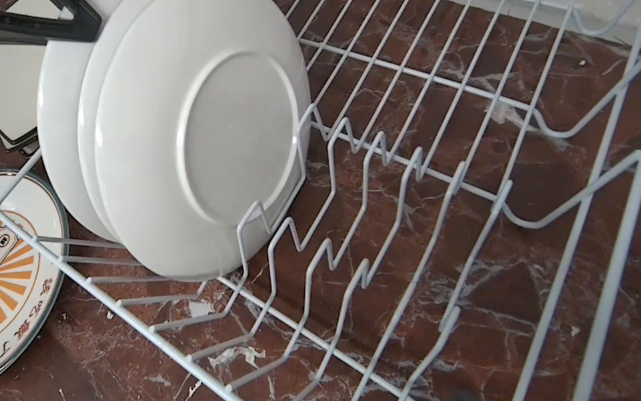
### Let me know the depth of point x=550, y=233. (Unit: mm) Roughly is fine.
~376 mm

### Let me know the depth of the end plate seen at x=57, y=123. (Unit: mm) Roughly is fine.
~240 mm

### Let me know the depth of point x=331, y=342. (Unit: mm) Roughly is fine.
~341 mm

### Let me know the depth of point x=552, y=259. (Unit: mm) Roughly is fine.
~368 mm

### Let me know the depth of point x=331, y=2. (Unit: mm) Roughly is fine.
~494 mm

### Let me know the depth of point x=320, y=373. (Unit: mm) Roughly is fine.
~334 mm

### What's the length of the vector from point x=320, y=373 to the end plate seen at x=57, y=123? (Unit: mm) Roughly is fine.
~236 mm

